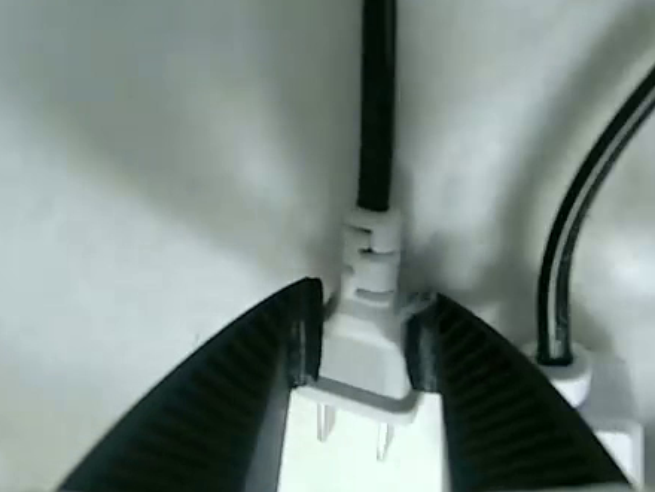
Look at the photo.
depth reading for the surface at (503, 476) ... 0.085 metres.
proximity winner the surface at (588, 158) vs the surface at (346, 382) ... The surface at (588, 158).
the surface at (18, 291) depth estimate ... 0.148 metres.
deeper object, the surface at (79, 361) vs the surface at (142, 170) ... The surface at (79, 361).
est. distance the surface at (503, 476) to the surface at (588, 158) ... 0.046 metres.
